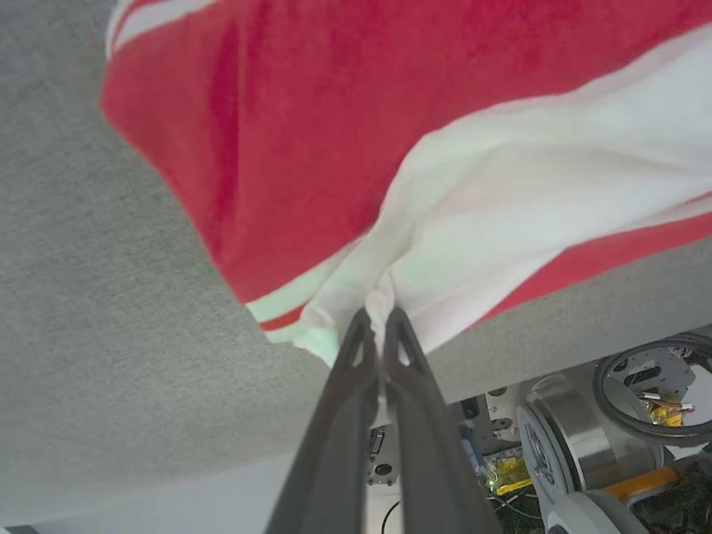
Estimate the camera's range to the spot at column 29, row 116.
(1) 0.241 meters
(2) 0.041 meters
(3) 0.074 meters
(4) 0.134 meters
4
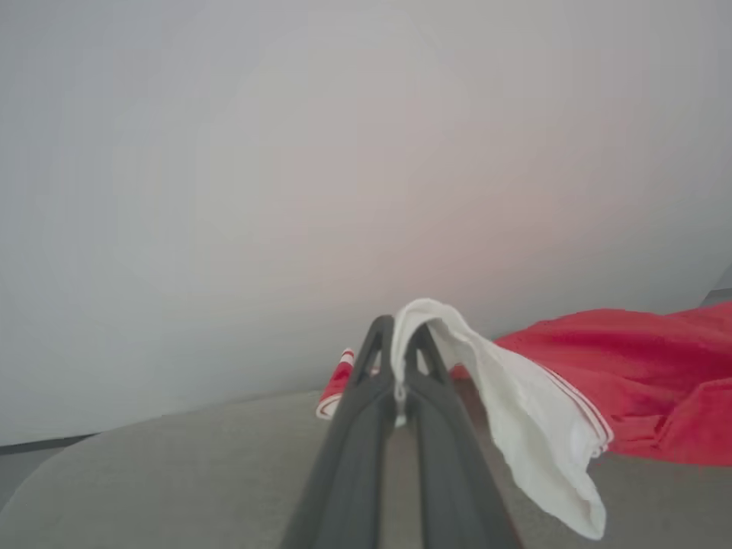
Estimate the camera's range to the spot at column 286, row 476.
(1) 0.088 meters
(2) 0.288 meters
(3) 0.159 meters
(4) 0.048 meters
2
